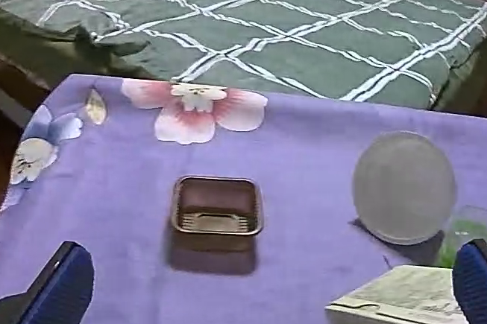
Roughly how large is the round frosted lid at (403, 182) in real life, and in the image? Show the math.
Physical size: about 9.8 cm
Endpoints: (403, 131), (403, 246)
Size in pixels = 246 - 131 = 115 px
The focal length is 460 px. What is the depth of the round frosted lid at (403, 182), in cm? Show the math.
Distance from the camera = focal length * physical size / size in pixels = 460 * 9.8 / 115 = 39.2 cm
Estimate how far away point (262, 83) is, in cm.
100.1
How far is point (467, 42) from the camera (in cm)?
156.2
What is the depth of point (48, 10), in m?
1.338
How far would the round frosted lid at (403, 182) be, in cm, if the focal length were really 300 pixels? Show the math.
Distance from the camera = focal length * physical size / size in pixels = 300 * 9.8 / 115 = 25.6 cm
